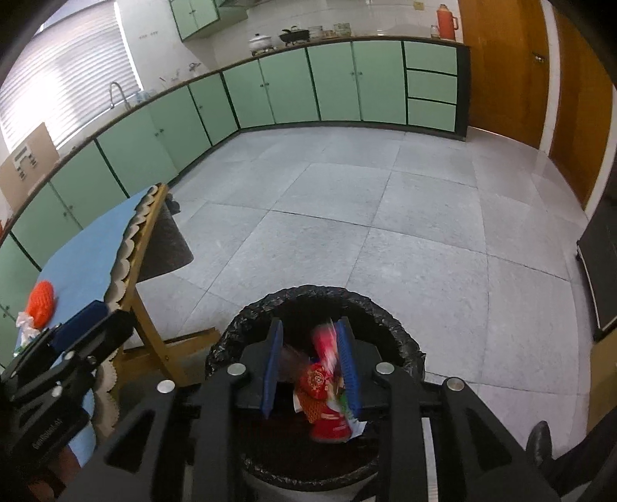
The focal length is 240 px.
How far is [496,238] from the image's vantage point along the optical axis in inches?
29.64

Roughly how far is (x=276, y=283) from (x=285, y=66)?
178.2 centimetres

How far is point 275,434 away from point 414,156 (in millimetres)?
1490

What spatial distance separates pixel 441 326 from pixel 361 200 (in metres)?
0.655

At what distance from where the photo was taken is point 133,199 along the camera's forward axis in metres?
0.362

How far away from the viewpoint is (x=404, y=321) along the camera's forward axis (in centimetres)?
64.4

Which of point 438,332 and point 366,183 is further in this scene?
point 366,183

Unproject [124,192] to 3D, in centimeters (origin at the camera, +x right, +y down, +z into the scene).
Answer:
(-134.3, -51.4, 127.9)

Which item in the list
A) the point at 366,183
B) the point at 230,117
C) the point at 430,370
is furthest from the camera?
the point at 230,117

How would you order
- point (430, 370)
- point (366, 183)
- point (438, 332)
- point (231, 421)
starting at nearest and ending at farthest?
point (231, 421) < point (430, 370) < point (438, 332) < point (366, 183)

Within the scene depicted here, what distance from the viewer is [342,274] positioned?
31.27 inches

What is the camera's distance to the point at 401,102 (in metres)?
1.344

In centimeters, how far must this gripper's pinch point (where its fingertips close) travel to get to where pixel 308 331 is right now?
34.5

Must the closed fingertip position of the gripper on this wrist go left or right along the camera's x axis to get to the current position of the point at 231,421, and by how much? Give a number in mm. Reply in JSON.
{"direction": "left", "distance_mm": 24}

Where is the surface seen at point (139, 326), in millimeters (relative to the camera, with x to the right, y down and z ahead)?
(-304, 114, 333)

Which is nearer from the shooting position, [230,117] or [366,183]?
[366,183]

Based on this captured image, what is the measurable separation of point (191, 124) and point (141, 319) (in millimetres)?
1945

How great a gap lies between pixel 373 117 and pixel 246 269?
1.522m

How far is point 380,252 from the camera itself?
2.703 feet

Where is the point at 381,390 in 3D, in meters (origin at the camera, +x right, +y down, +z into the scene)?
(0.024, 0.042, 0.067)

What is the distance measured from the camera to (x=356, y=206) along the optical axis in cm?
101.1

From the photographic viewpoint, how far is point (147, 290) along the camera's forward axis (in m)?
0.920

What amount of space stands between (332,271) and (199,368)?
54.5 cm

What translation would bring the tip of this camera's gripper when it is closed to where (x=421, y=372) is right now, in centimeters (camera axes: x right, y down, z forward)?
(16.1, 12.0, 15.8)

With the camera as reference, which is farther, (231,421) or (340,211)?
(340,211)

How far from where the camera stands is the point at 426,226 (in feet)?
2.833

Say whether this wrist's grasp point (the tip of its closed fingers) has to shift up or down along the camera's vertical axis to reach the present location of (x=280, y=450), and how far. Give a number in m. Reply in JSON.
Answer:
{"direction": "down", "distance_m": 0.274}
